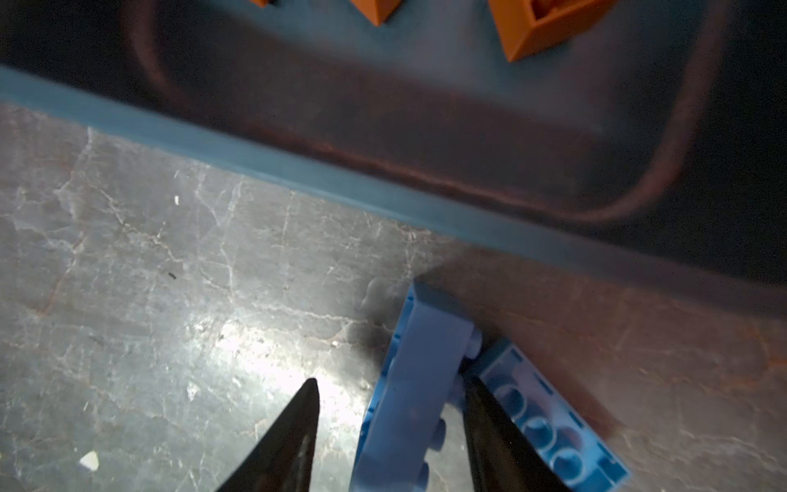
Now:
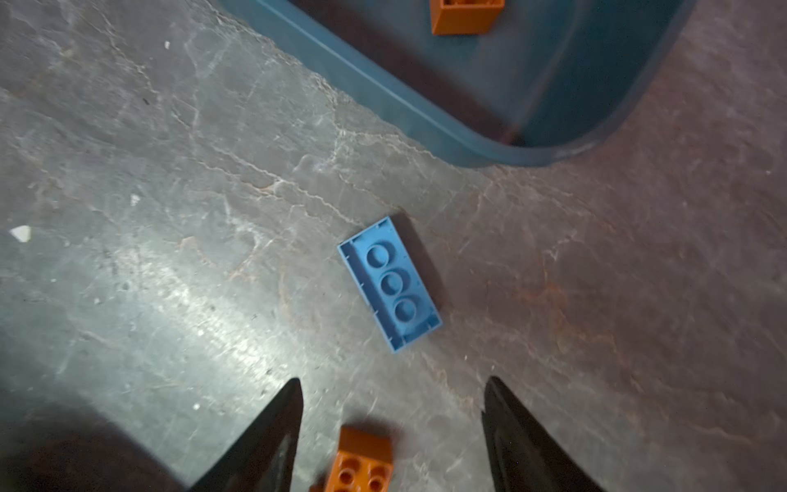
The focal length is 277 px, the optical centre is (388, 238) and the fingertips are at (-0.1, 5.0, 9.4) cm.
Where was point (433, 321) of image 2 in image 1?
[613, 470]
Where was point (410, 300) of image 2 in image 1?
[568, 446]
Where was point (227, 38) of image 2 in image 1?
[240, 167]
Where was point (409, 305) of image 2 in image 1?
[570, 454]
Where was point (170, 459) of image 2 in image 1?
out of view
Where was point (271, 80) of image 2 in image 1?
[305, 199]
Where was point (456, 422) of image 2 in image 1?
out of view
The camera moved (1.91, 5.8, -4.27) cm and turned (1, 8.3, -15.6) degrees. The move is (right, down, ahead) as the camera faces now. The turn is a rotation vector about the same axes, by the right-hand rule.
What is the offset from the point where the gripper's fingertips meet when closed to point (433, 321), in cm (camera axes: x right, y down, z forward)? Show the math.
Same point in image 1: (613, 470)
Lens distortion: small
Without the rotation = (613, 470) rotated by (-1, -8.3, 15.6) degrees = (493, 502)
Disparity in y = 502 - 321 = 181 px
Pixels from centre = 502 - 238 = 264 px
Depth = (focal length * move down - pixels from centre * move ahead) / disparity = (277 * 5.8 - 264 * (-4.27)) / 181 = (1606.6 - (-1127.28)) / 181 = 2733.88 / 181 = 15.1 cm
Right of the camera: about 2.5 cm
Down from the camera: about 4.3 cm
Offset = (right, down, depth) - fingertips = (2.5, 4.3, 15.1) - (-0.1, 5.0, 9.4) = (2.6, -0.7, 5.7) cm
Would the fingertips close on that exact spot? no
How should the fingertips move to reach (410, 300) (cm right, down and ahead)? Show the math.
Same point in image 1: (568, 446)
Lens distortion: small
Without the rotation = (568, 446) rotated by (-1, -8.3, 15.6) degrees = (460, 474)
Disparity in y = 474 - 300 = 174 px
Pixels from centre = 474 - 238 = 236 px
Depth = (focal length * move down - pixels from centre * move ahead) / disparity = (277 * 5.8 - 236 * (-4.27)) / 174 = (1606.6 - (-1007.72)) / 174 = 2614.32 / 174 = 15.0 cm
Right of the camera: about 1.2 cm
Down from the camera: about 3.2 cm
Offset = (right, down, depth) - fingertips = (1.2, 3.2, 15.0) - (-0.1, 5.0, 9.4) = (1.3, -1.8, 5.6) cm
Would the fingertips close on that exact spot? no
